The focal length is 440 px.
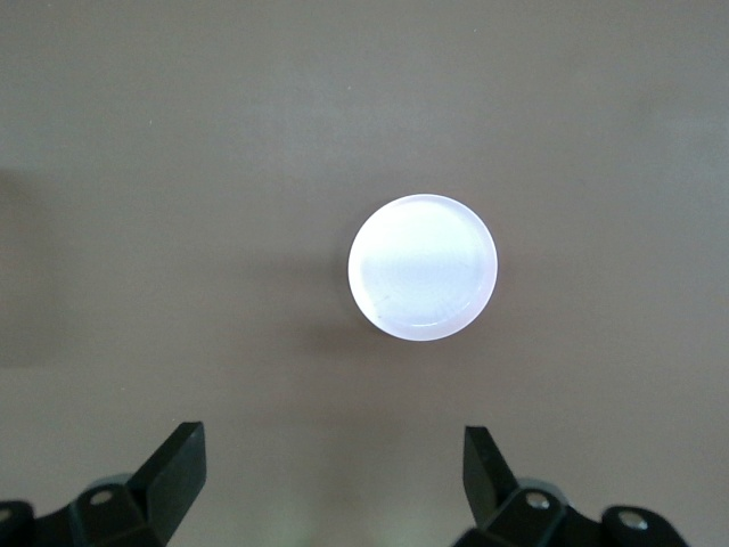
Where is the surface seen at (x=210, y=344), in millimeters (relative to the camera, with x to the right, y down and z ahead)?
(-208, 91, 581)

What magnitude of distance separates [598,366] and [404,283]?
293 mm

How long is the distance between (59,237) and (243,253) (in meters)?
0.231

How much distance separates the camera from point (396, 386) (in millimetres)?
598

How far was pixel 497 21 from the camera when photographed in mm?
510

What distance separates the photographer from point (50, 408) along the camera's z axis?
59.4 cm

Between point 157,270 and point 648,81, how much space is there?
64.8cm

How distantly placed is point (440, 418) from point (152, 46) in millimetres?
591

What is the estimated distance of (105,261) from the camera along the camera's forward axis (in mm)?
556

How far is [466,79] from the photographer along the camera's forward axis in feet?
1.712

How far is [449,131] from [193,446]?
0.481m

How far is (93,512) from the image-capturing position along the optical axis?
0.329ft

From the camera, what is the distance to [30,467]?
0.610 m

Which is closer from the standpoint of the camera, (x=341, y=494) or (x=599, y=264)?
(x=599, y=264)

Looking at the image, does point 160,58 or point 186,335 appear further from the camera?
point 186,335

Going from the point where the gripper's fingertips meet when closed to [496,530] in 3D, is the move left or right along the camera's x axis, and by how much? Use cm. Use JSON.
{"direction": "right", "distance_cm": 3.8}

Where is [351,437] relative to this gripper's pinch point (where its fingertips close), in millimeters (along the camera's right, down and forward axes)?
(-11, 165, 447)

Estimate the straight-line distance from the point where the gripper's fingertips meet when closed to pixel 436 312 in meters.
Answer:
0.421

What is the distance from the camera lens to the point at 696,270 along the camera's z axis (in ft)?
1.882

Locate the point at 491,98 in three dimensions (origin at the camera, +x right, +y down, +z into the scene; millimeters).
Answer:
(149, -212, 527)

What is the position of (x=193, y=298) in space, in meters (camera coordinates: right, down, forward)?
(-0.225, 0.029, 0.568)

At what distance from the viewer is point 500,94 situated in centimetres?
52.6

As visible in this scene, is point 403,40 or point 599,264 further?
point 599,264

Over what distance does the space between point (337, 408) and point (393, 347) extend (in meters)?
0.116

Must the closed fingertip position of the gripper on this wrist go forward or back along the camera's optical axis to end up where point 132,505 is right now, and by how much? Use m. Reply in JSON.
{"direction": "back", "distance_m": 0.056}
